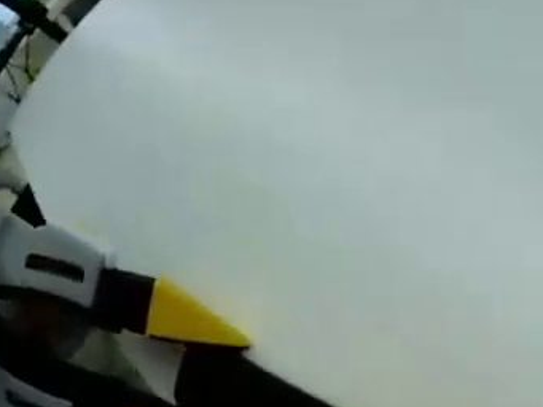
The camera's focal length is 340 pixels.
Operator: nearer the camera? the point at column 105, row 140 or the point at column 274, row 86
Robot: The point at column 274, row 86 is closest.
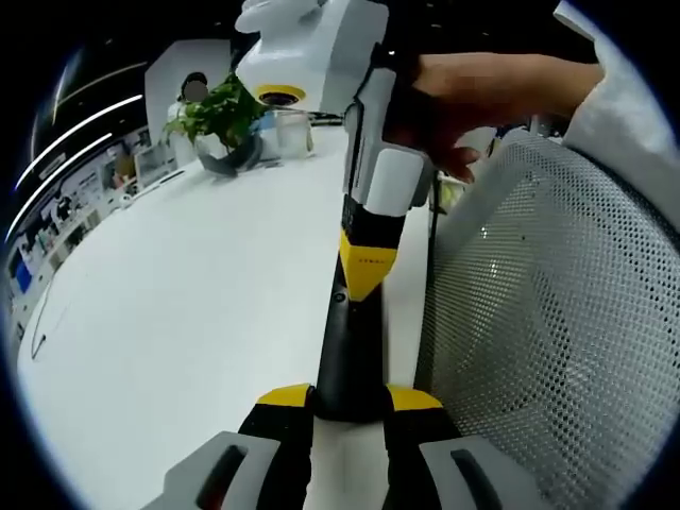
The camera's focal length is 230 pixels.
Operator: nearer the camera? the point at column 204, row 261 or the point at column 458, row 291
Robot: The point at column 458, row 291 is closest.
